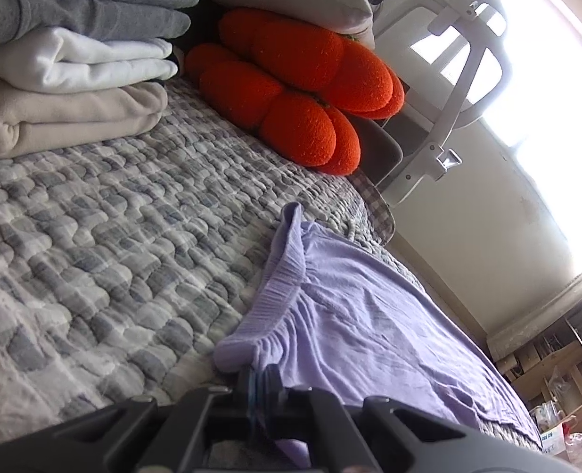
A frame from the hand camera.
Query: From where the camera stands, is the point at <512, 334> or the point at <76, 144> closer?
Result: The point at <76, 144>
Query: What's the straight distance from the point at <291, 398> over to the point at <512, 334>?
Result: About 2.666 m
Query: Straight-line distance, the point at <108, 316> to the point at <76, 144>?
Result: About 0.167 m
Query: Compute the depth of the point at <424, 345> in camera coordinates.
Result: About 0.332 m
